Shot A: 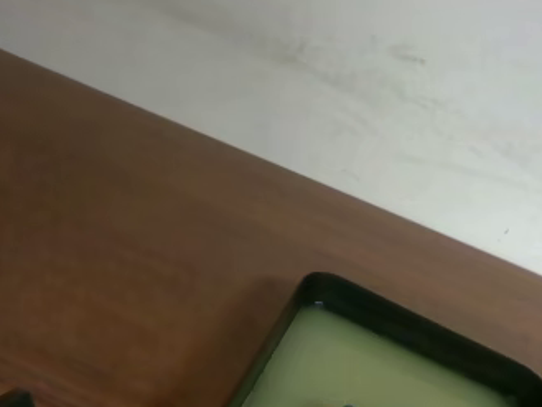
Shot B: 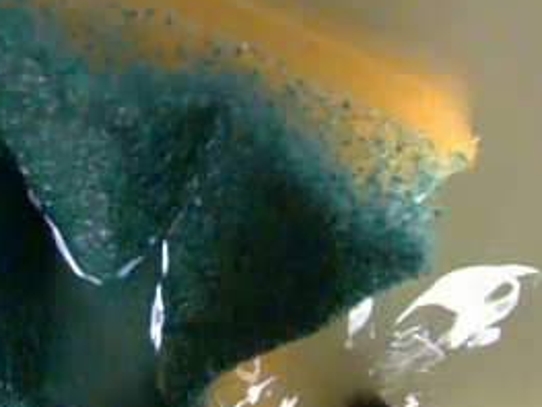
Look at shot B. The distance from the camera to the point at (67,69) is 7 cm.
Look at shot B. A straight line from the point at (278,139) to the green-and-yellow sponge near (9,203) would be 3 cm long.
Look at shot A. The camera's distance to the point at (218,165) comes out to 59 cm.
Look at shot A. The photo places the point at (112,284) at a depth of 37 cm.
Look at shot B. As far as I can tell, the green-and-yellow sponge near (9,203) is 8 cm from the camera.
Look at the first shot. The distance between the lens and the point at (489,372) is 37 cm.
